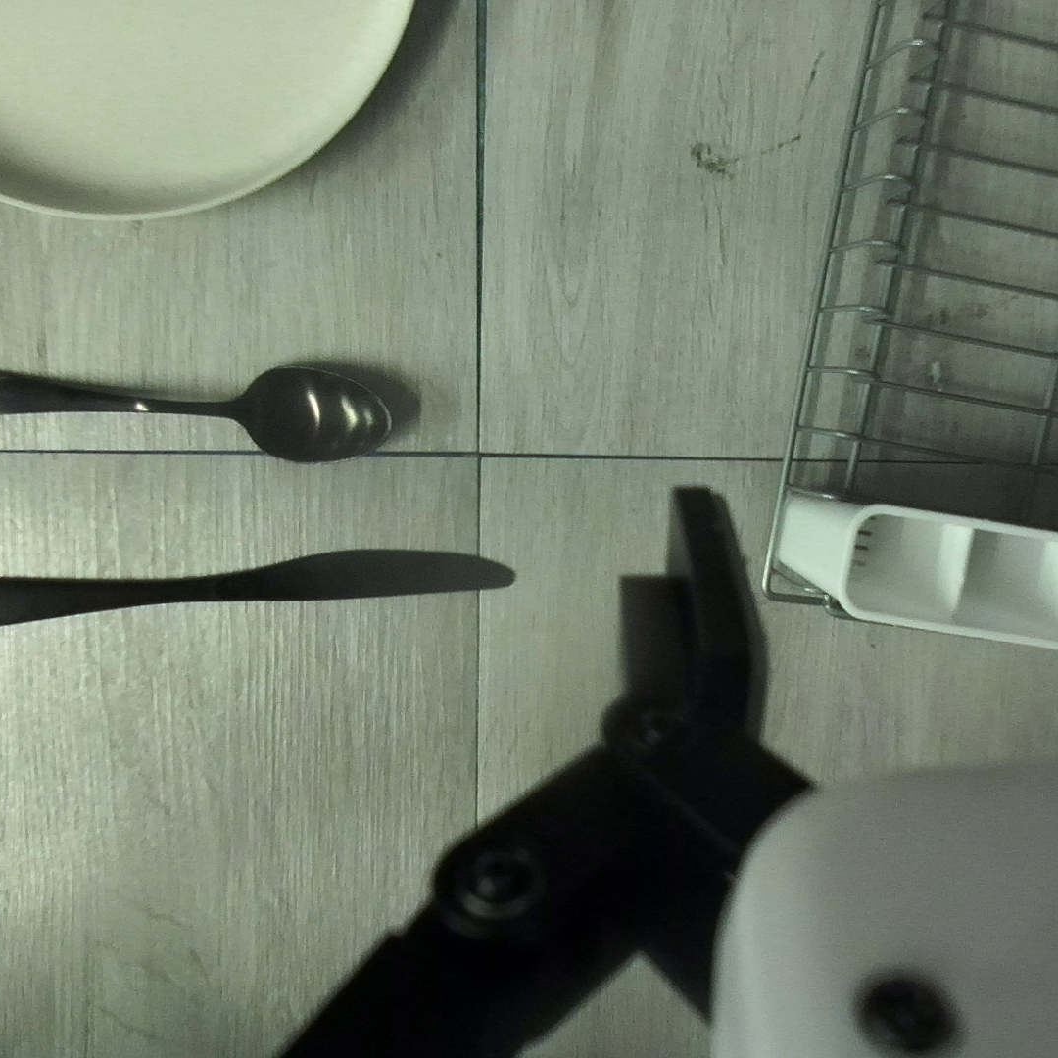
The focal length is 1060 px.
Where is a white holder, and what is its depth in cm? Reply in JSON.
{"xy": [928, 571], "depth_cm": 41.0}
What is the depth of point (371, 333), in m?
0.46
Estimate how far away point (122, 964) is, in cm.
48.1
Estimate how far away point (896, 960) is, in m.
0.07
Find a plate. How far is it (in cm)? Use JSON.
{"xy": [98, 108], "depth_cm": 42.8}
